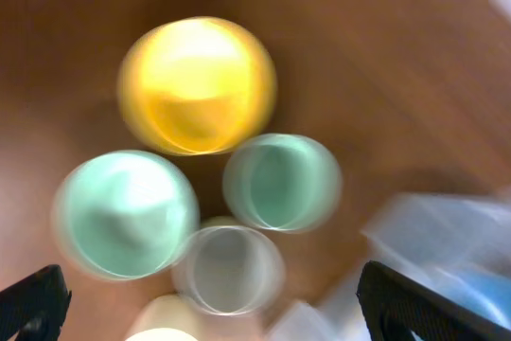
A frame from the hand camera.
In the left-right direction, how far is the green cup located at (126, 212) from the fingers in m? No need to be exact. Reply in plain English. Answer: 0.10 metres to the left.
What is the projected distance from the fingertips to the green cup located at (126, 212) along the approach direction in m? No need to be exact. Reply in plain English. Answer: 0.21 metres forward.
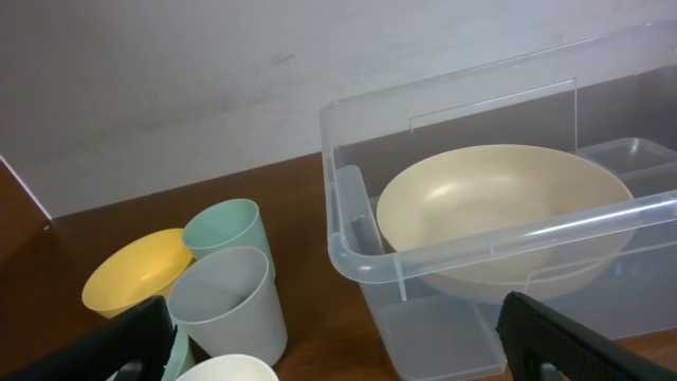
In the left-right direction, how far is the container located at (579, 98) from the fingers in m? No need to be exact. Reply in plain English. Answer: 0.27 metres to the right.
What is the projected distance from the fingertips to the container located at (579, 98) along the approach direction in m? No need to be exact. Reply in plain English. Answer: 0.33 metres forward.
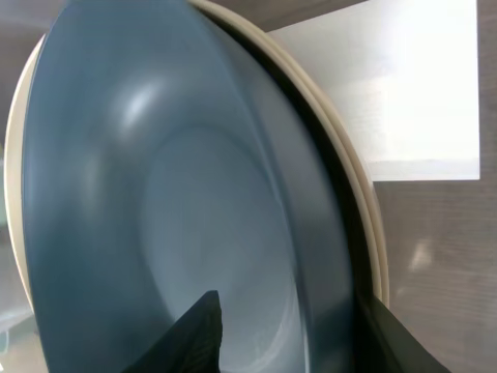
In the left-right direction, how far is the blue bowl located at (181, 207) from the fingers in m? No need to be exact. Reply in plain English. Answer: 0.05 metres to the left.
What is the projected distance from the fingertips to the blue bowl along the approach direction in m? No need to be exact. Reply in plain English. Answer: 0.08 metres forward.
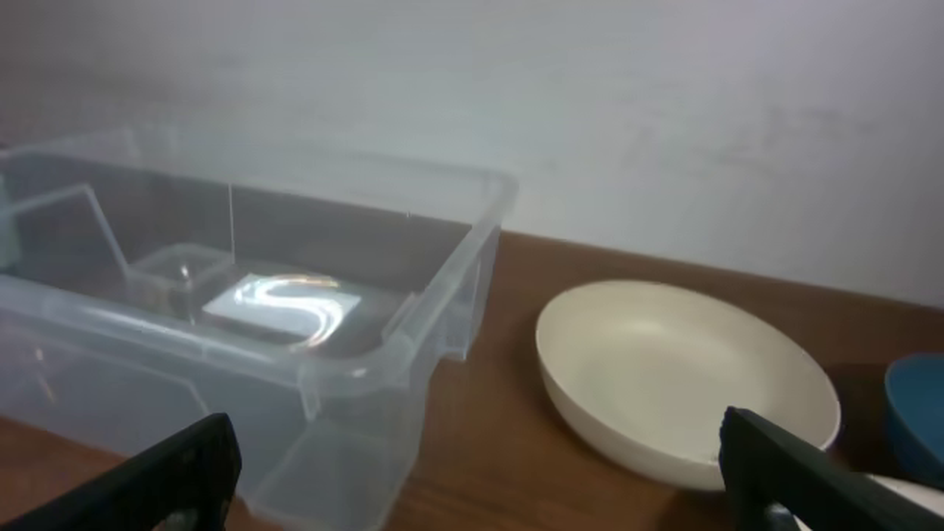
In the left-right direction, how far is the blue bowl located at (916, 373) from the fingers in m? No need to be exact. Reply in plain English. Answer: 0.33 metres to the right.
What is the projected distance from the fingertips to the blue bowl along the approach direction in m? No need to be exact. Reply in plain English. Answer: 0.22 metres forward.
